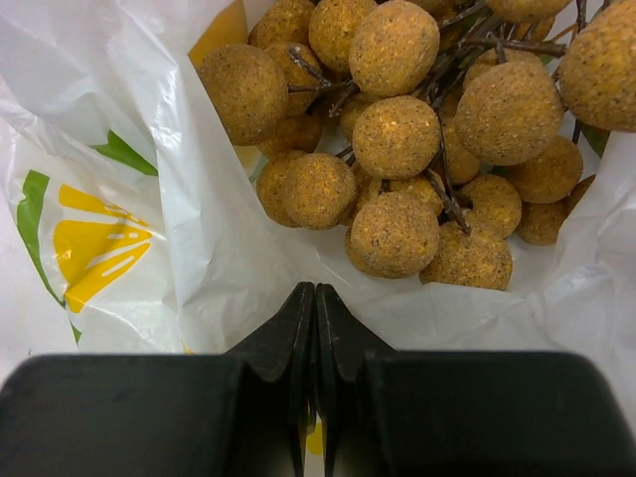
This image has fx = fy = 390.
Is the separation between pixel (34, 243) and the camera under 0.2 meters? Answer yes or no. Yes
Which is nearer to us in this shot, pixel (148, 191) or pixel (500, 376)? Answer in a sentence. Looking at pixel (148, 191) and pixel (500, 376), what sits nearer the lens is pixel (500, 376).
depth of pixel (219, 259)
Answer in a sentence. The z-distance from the camera to pixel (219, 259) is 0.110 meters.
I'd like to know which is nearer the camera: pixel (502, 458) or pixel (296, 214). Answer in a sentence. Of pixel (502, 458) and pixel (296, 214), the shallower in depth is pixel (502, 458).
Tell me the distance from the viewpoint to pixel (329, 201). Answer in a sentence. Pixel (329, 201) lies at roughly 0.117 meters from the camera.
